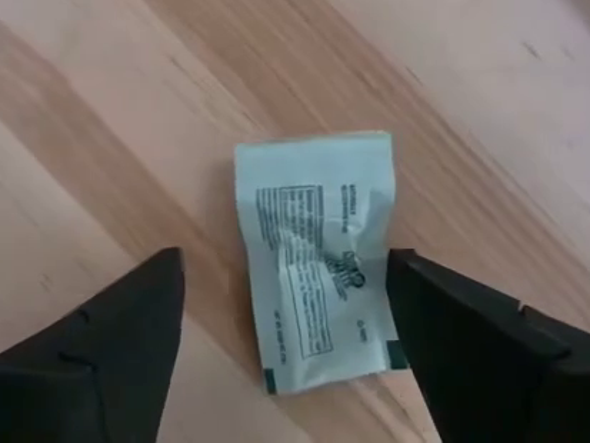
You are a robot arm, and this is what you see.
I'd like the distance from the camera to the flat packet. Round it. Use a full sentence. Answer: The camera sees the flat packet at a depth of 4 in.
How long would the flat packet be if I held it up to a ruler? Round it. Use a full sentence. Answer: Taking its longest dimension, the flat packet measures about 2 in.
